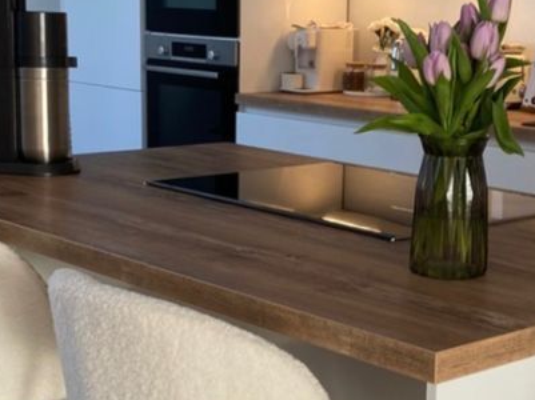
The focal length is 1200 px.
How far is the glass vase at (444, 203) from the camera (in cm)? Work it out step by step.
Endpoints: (449, 151), (449, 281)
Real size ≈ 18.0 cm
Size in pixels = 281 − 151 = 130 px
Depth = focal length × real size / size in pixels = 1200 × 18.0 / 130 = 166.2 cm
